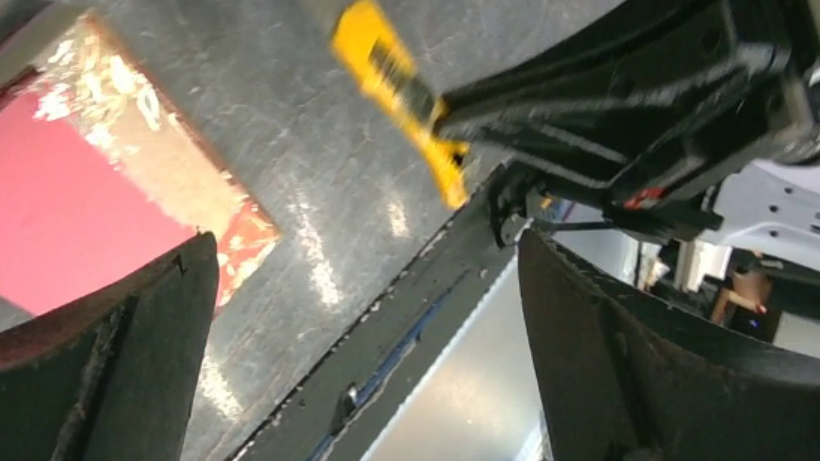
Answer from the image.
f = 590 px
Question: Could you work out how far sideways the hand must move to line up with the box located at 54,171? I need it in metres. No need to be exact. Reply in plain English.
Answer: The lateral move that lines the hand up with the box located at 54,171 is 0.10 m to the left.

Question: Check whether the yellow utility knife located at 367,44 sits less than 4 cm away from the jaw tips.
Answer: Nope.

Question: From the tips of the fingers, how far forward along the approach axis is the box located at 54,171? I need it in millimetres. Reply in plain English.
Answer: The approach depth from the fingertips to the box located at 54,171 is about 34 mm.

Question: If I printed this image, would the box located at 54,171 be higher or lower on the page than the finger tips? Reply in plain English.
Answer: In the image, the box located at 54,171 appears higher than the finger tips.

